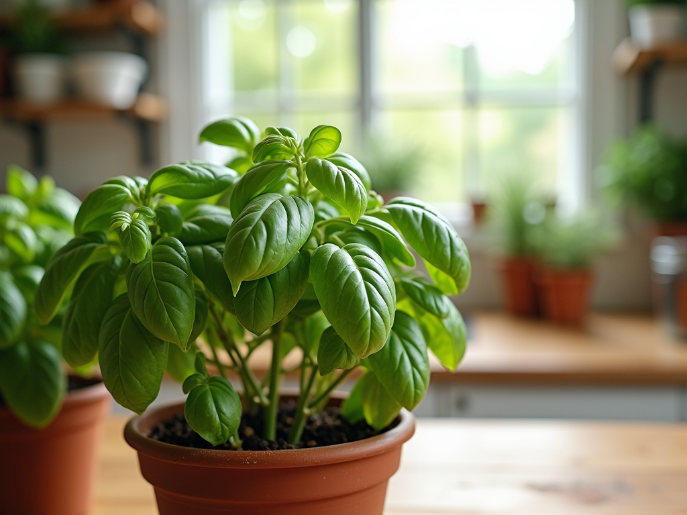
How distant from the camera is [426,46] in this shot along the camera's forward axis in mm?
2521

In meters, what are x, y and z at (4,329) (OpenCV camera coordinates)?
(-0.32, 0.07, 0.65)

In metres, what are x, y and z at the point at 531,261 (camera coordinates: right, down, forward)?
(0.60, 0.01, 2.19)

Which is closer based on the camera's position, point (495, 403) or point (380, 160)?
point (495, 403)

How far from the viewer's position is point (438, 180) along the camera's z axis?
2551 mm

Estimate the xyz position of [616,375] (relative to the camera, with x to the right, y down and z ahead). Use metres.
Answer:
(0.61, 0.26, 1.54)

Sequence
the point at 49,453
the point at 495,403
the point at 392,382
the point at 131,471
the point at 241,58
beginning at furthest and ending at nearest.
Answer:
the point at 241,58 → the point at 495,403 → the point at 131,471 → the point at 49,453 → the point at 392,382

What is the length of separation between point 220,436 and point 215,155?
2.22 metres

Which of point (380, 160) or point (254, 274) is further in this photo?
point (380, 160)

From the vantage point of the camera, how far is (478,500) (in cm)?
74

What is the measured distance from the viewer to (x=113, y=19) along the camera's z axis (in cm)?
229

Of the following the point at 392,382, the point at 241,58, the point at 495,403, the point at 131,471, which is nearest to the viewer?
the point at 392,382

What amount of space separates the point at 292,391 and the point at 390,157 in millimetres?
1570

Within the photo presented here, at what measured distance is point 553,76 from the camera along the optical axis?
8.08ft

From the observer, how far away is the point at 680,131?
7.50ft

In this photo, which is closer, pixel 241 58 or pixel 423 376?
pixel 423 376

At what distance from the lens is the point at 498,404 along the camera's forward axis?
1591 millimetres

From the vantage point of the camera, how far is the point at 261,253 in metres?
0.41

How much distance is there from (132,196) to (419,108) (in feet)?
6.85

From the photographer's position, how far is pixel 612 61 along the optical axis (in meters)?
2.29

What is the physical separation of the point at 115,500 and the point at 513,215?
1.66 m

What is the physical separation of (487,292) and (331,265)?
6.86ft

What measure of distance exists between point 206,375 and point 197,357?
0.02 meters
